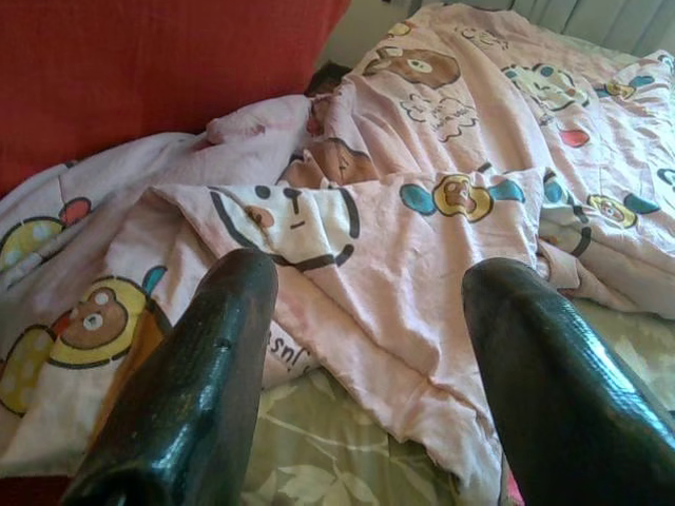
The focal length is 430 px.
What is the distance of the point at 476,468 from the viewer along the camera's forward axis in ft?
1.043

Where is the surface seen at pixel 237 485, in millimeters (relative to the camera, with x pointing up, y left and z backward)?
(-40, 16, -73)

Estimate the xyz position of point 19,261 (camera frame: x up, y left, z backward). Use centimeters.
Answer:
(-0.7, 27.3, -37.1)

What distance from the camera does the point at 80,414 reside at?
31.5cm

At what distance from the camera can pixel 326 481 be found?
0.346 metres

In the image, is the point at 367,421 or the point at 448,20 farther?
the point at 448,20

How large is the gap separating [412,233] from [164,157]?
0.951ft

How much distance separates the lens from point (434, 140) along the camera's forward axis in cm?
67.0

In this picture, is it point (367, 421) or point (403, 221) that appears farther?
point (403, 221)

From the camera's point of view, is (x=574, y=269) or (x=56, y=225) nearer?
(x=56, y=225)

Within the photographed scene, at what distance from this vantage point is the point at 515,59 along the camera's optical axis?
0.995 m

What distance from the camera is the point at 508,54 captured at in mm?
1008

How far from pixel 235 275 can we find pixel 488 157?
2.125 ft

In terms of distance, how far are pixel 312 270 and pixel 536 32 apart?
3.785 ft

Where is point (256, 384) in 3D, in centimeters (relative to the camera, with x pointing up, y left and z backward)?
(-2.6, 1.5, -8.4)

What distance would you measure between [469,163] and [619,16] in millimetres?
1020

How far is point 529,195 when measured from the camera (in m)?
0.485

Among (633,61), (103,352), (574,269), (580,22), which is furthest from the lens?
(580,22)

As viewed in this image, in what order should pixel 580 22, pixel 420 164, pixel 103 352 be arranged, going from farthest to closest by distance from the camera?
pixel 580 22 > pixel 420 164 > pixel 103 352

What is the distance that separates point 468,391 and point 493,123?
0.551 m

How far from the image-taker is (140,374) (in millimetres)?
63

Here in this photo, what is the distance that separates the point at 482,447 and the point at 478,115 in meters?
0.604

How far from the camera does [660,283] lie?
0.479 metres
